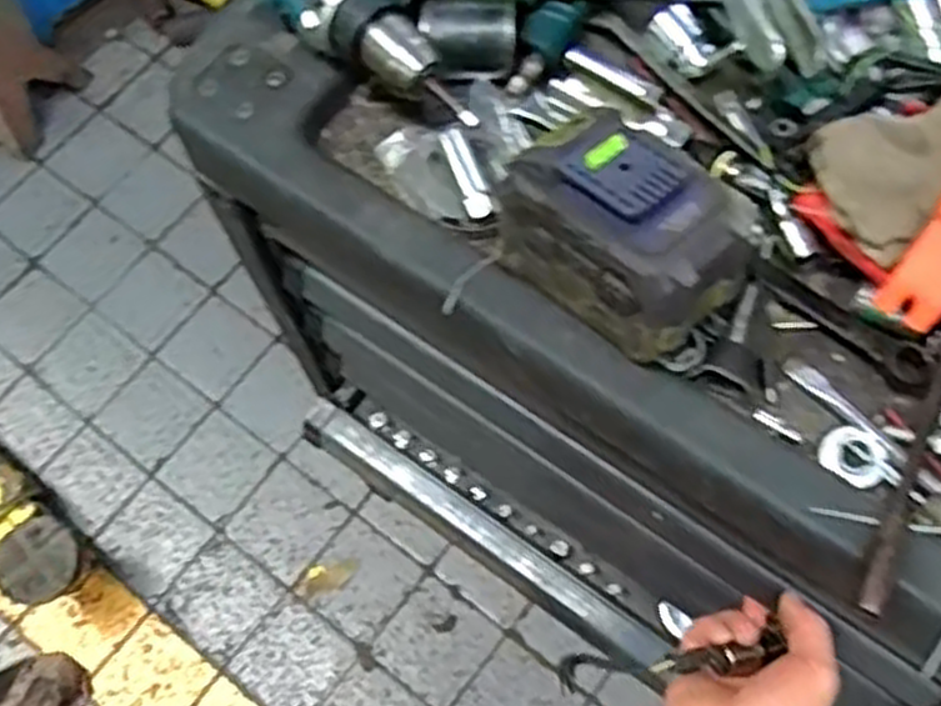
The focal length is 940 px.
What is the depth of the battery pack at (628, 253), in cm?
49.1
